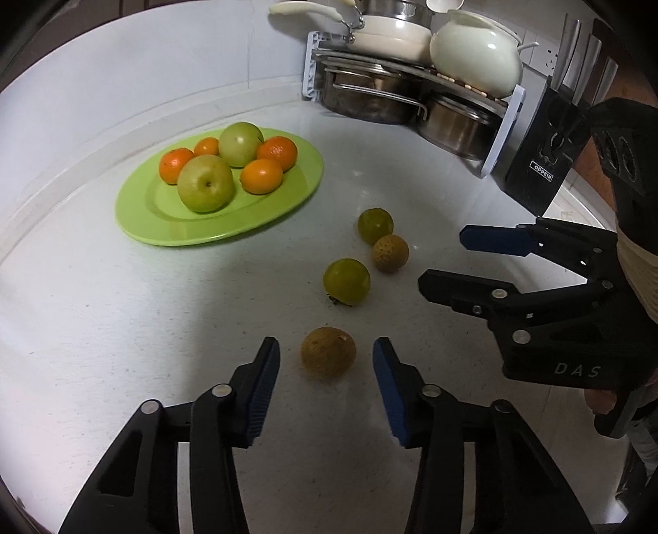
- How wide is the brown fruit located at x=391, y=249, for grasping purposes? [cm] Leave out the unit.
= 2.7
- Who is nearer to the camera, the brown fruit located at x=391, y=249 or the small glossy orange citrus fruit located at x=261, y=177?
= brown fruit
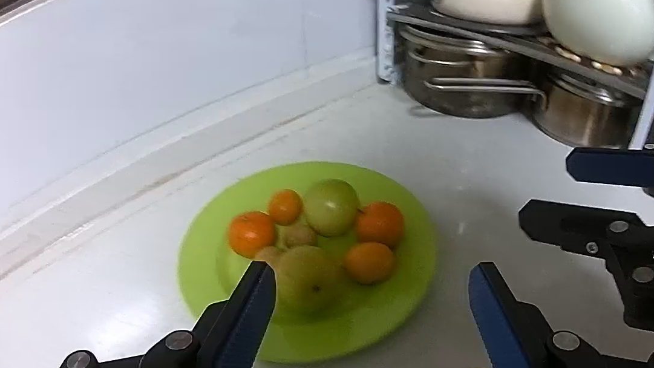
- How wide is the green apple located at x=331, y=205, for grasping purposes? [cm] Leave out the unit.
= 4.6
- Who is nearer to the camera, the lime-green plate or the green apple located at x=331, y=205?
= lime-green plate
